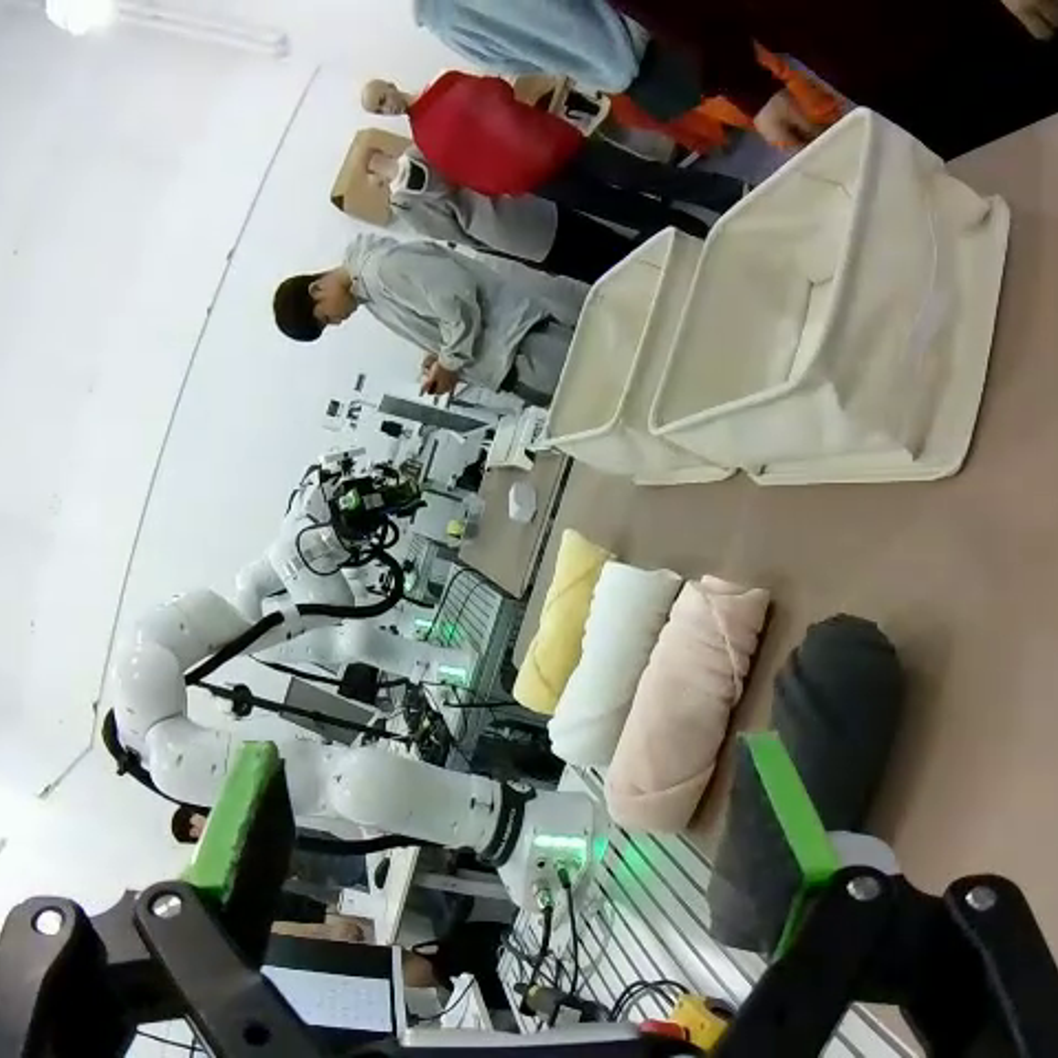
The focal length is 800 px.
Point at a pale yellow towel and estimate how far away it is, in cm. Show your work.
Pixel: (560, 638)
Edges: (534, 710), (590, 541)
Apparent size = √((590 - 534)² + (710 - 541)²) = 178 px
Real size ≈ 22.0 cm
Depth = focal length × real size / apparent size = 800 × 22.0 / 178 = 98.9 cm
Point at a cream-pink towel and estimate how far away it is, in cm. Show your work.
Pixel: (697, 666)
Edges: (638, 825), (730, 582)
Apparent size = √((730 - 638)² + (825 - 582)²) = 260 px
Real size ≈ 21.2 cm
Depth = focal length × real size / apparent size = 800 × 21.2 / 260 = 65.2 cm
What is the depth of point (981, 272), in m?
0.47
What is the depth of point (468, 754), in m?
2.13
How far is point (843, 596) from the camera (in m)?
0.55
